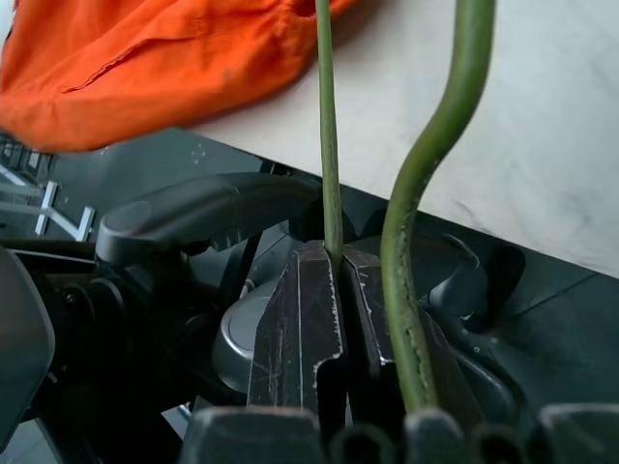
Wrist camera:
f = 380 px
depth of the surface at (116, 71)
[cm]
22.4 cm.
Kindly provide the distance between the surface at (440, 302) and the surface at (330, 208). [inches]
20.1 in.
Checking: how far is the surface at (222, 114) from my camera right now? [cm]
21.9 cm.
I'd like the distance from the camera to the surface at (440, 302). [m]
0.553 m.
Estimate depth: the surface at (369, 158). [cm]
17.2 cm.
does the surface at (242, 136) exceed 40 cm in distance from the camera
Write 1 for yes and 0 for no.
0
